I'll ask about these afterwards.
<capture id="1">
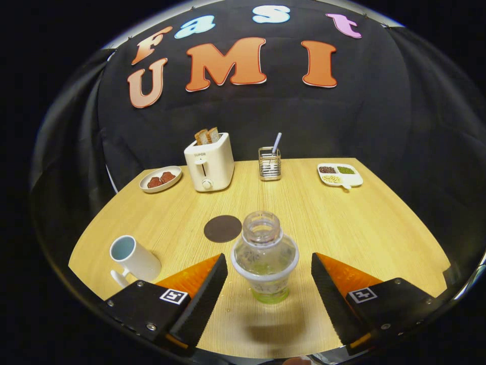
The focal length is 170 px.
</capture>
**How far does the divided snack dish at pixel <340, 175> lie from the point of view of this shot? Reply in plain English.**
Maybe 49.6 cm.

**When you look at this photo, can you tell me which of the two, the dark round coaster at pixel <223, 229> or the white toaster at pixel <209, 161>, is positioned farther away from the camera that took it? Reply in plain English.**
The white toaster is the farther one.

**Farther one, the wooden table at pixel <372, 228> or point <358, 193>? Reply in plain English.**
Point <358, 193> is the more distant one.

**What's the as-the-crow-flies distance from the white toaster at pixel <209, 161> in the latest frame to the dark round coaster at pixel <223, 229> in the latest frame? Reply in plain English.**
Roughly 21.8 cm in a straight line.

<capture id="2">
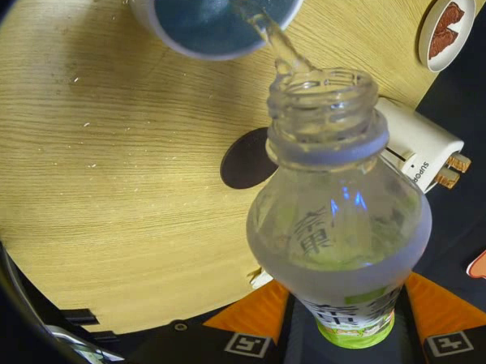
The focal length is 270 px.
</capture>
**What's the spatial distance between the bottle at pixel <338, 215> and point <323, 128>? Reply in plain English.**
Somewhere around 2.9 cm.

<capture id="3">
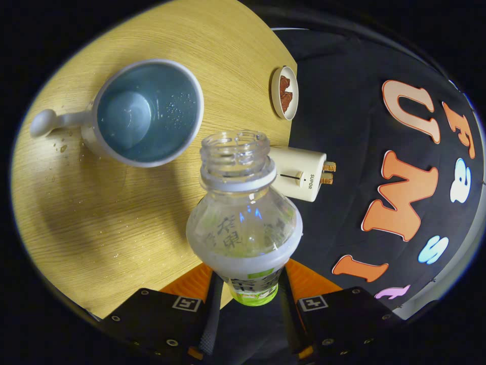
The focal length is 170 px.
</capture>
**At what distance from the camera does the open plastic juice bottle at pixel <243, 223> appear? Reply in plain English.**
Roughly 7.4 cm.

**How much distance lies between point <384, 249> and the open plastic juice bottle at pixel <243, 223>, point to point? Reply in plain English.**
75.8 cm

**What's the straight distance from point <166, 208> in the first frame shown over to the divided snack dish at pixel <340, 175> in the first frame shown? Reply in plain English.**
Around 57.7 cm, point to point.

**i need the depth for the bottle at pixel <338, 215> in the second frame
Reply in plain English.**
That's 7.1 cm.

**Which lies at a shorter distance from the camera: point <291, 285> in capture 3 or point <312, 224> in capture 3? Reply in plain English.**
Point <291, 285> in capture 3 is nearer.

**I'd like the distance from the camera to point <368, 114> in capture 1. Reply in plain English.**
Looks like 51.6 cm.

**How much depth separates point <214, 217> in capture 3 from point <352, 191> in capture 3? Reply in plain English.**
Just about 45.0 cm.

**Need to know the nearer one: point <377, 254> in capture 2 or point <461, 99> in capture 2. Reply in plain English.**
Looks like point <377, 254> in capture 2.

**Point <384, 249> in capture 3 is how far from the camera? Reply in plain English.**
44.8 cm or so.

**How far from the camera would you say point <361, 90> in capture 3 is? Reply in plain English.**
Its depth is about 43.5 cm.

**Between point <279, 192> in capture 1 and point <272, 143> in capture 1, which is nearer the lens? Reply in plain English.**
Looks like point <279, 192> in capture 1.

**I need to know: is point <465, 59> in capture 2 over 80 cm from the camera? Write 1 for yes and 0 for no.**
0

